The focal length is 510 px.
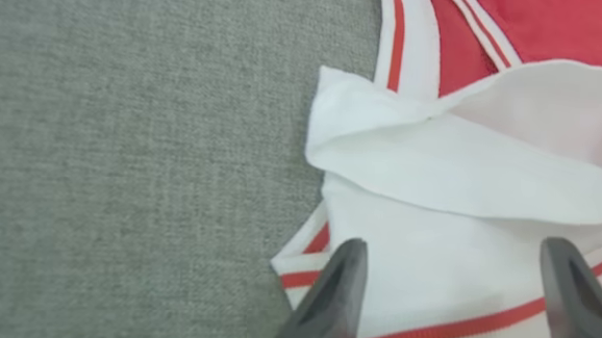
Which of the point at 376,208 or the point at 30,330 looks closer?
the point at 30,330

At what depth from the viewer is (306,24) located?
0.17 metres

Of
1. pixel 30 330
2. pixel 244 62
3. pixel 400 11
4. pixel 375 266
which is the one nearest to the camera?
pixel 30 330

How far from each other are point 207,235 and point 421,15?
0.362 feet

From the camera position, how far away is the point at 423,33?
0.588 ft

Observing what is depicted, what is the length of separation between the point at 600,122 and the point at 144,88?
0.13m

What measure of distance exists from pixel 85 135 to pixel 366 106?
0.07m

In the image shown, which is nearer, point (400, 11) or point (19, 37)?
point (19, 37)

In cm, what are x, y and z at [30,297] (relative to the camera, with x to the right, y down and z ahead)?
(-5.4, 2.7, 11.7)

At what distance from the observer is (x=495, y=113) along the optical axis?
155 mm

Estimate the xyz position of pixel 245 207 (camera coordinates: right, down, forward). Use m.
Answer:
(-0.013, 0.010, 0.136)

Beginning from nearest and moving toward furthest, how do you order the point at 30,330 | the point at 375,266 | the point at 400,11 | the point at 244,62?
the point at 30,330, the point at 375,266, the point at 244,62, the point at 400,11

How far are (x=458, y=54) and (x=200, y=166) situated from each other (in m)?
0.10

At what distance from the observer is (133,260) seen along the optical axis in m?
0.12

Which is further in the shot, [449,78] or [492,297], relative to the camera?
[449,78]

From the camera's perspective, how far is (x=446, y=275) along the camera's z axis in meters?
0.14

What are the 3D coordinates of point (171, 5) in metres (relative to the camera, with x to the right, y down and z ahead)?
(-0.034, -0.045, 0.162)

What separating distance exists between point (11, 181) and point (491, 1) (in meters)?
0.17

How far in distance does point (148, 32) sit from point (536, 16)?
14.4 cm

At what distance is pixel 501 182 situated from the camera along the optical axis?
14.8 centimetres

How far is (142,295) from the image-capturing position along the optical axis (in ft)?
0.40

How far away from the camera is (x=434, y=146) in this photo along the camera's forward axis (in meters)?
0.15

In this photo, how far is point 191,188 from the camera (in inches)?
5.33
